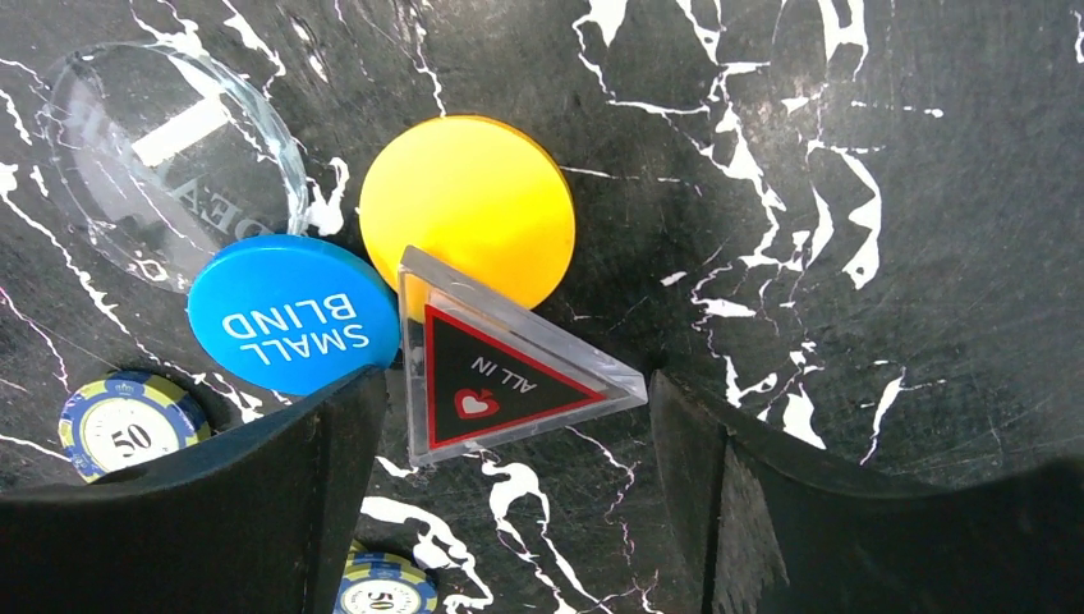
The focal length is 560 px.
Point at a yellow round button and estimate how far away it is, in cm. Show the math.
Pixel: (464, 188)
Opposite edges: (362, 190), (575, 223)
Size in the image = sqrt((575 - 362)**2 + (223 - 190)**2) = 216 px
Actual size ~ 4.9 cm
Depth = focal length * actual size / size in the image = 560 * 4.9 / 216 = 12.7 cm
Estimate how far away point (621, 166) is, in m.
0.123
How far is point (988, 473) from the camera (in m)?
0.162
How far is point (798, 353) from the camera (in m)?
0.145
